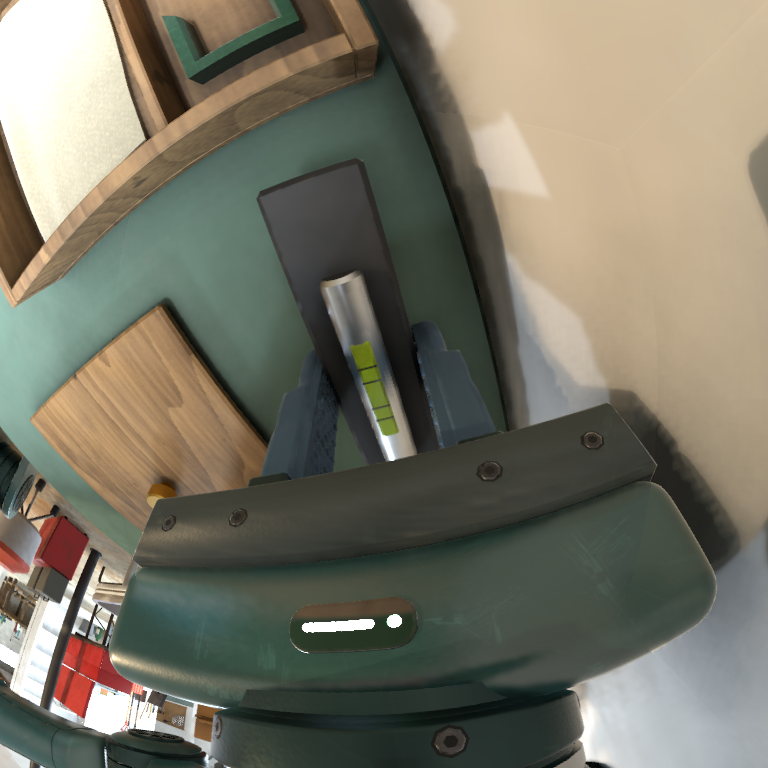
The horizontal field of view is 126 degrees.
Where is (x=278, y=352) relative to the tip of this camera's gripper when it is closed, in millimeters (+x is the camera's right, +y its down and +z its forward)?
(-60, -6, 53)

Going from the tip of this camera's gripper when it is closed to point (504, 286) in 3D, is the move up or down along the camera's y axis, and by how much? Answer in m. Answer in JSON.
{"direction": "up", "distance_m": 0.033}

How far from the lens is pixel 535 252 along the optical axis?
0.098m

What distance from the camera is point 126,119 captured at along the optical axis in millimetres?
107

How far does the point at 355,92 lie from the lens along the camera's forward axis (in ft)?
0.413

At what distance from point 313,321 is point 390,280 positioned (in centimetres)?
3.0

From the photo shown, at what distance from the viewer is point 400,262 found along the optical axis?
17.8 centimetres

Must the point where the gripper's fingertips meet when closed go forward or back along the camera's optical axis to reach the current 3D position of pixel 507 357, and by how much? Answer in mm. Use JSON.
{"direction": "forward", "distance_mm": 51}

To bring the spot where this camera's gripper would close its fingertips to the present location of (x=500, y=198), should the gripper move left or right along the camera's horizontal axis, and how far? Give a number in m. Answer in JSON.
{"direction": "right", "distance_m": 0.046}

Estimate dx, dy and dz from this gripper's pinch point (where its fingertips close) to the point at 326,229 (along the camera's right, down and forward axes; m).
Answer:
(-0.014, -0.036, -0.050)

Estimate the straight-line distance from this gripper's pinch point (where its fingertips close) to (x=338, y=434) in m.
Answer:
0.108

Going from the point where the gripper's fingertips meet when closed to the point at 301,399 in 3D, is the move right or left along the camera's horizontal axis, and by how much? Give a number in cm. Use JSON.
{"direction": "left", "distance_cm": 2.4}

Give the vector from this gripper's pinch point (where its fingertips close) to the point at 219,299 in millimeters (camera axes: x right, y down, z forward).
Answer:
(-91, -36, 31)

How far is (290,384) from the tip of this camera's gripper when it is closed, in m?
0.088

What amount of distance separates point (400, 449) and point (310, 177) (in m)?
0.109

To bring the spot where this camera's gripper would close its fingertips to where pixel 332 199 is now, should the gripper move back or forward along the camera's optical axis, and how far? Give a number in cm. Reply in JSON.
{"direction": "back", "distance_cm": 5.6}

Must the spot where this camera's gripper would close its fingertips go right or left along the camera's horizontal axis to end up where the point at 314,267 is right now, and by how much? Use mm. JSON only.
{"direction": "left", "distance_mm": 19}

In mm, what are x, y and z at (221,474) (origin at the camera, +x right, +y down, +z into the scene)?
(-127, 71, 246)

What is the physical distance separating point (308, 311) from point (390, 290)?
29mm

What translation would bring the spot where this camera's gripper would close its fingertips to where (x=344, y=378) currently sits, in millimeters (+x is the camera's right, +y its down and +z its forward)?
(-11, 11, -19)
